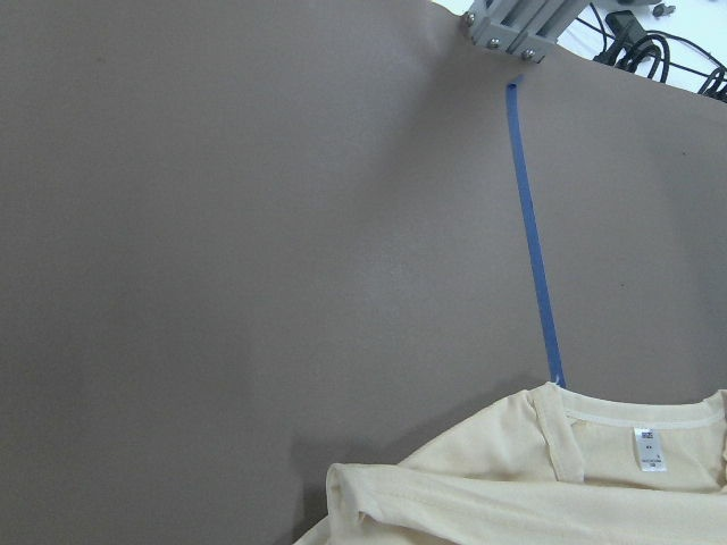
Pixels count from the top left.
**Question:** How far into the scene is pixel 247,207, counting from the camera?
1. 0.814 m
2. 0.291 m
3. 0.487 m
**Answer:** 2

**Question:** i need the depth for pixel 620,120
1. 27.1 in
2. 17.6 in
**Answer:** 2

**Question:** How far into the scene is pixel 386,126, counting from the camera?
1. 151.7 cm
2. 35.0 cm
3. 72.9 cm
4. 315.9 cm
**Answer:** 2

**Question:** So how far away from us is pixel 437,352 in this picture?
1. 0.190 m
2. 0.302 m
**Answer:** 2

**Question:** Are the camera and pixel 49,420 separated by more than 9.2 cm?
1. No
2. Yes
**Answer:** 2

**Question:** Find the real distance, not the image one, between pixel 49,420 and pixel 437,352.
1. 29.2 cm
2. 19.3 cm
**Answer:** 2

